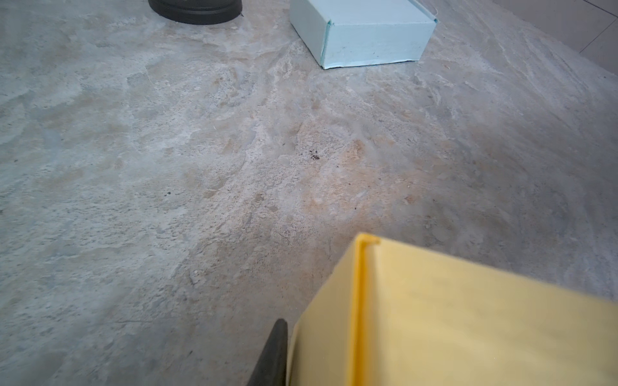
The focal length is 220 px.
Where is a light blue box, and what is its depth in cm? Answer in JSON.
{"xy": [352, 32], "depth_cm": 23.5}
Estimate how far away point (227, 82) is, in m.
0.219
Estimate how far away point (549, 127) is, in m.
0.263
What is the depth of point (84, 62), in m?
0.205
